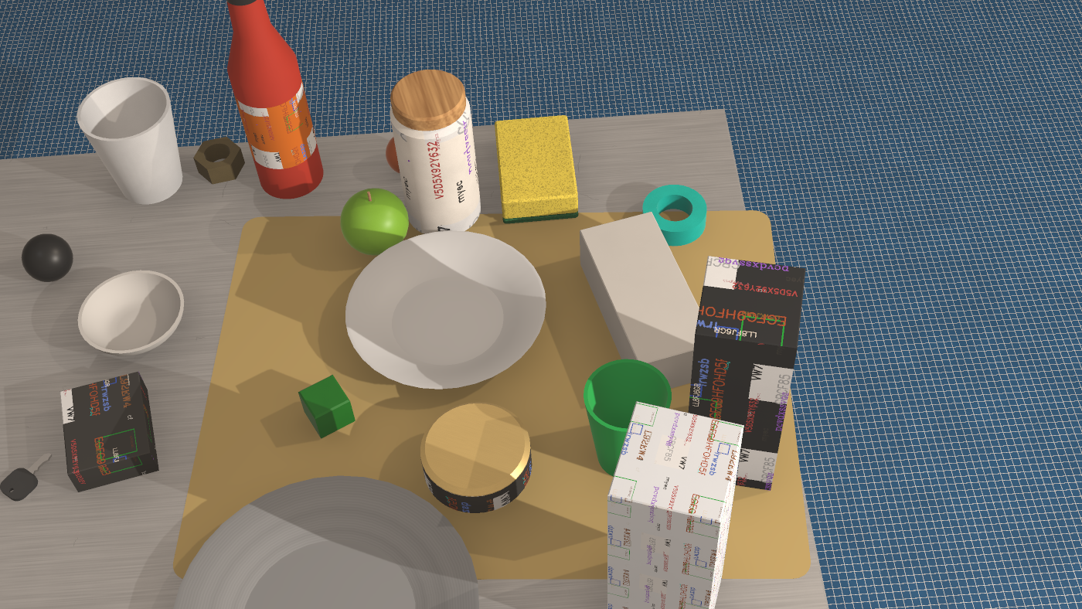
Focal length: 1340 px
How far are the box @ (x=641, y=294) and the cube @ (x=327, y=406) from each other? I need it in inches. 10.6 inches
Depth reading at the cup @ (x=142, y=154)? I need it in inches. 46.6 inches
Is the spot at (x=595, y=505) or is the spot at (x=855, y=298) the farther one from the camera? the spot at (x=855, y=298)
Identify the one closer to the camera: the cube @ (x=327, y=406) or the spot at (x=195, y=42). the cube @ (x=327, y=406)
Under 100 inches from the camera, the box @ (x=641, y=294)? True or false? true
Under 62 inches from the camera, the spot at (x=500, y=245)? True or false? true
